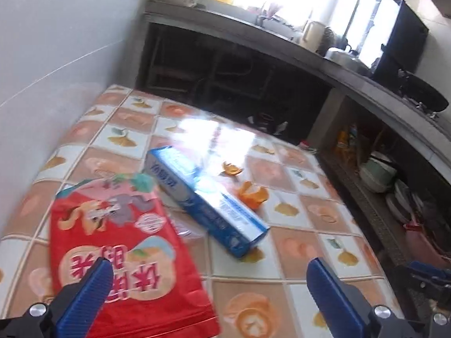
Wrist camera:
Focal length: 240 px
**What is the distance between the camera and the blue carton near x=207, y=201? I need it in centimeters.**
29.4 centimeters

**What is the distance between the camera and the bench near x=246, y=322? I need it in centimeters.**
22.2 centimeters

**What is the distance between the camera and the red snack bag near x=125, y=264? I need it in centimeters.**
19.9 centimeters

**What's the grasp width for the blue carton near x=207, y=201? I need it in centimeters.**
6.0 centimeters

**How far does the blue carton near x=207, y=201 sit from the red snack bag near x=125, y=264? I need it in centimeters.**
13.2 centimeters

